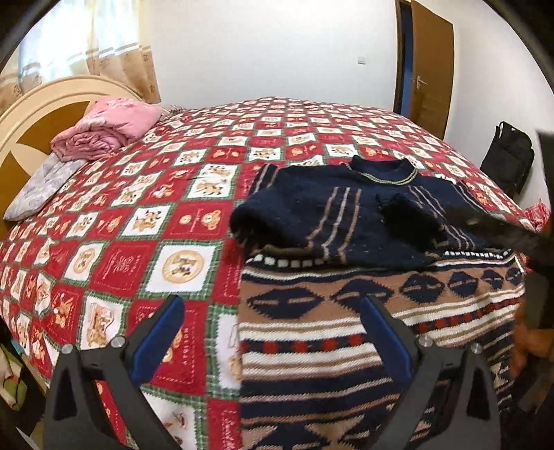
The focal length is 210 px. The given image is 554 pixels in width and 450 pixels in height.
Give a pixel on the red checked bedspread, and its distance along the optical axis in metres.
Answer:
(139, 225), 0.283 metres

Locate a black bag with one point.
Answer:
(509, 155)

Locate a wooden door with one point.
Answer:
(429,69)

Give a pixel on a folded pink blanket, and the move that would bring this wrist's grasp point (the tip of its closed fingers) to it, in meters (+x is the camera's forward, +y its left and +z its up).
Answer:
(107, 128), offset (0.483, 0.690, 0.496)

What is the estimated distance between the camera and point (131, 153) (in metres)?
0.58

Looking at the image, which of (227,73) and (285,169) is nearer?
(285,169)

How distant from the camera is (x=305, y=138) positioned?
515 millimetres

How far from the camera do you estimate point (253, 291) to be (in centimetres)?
18.9

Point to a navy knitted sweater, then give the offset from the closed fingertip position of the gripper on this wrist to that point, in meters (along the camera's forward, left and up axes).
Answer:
(332, 214), offset (0.109, -0.072, 0.061)

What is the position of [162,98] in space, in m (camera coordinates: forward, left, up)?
(1.560, 1.056, 1.358)

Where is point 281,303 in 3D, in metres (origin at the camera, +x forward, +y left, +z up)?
(0.179, -0.009, -0.058)

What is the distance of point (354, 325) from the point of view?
15.8 cm

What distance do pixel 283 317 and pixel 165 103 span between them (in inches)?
88.28

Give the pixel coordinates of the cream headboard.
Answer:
(42, 114)

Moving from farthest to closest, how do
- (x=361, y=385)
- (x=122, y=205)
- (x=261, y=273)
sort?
(x=122, y=205) > (x=261, y=273) > (x=361, y=385)

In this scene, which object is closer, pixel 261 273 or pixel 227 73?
pixel 261 273

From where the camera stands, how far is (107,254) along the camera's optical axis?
0.777 feet

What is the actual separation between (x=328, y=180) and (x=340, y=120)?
1.844ft

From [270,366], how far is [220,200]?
10.01 inches

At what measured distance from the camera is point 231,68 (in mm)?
1477

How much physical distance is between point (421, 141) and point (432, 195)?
482mm

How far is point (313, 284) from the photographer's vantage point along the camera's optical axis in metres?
0.19

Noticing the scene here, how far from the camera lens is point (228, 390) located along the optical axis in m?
0.14
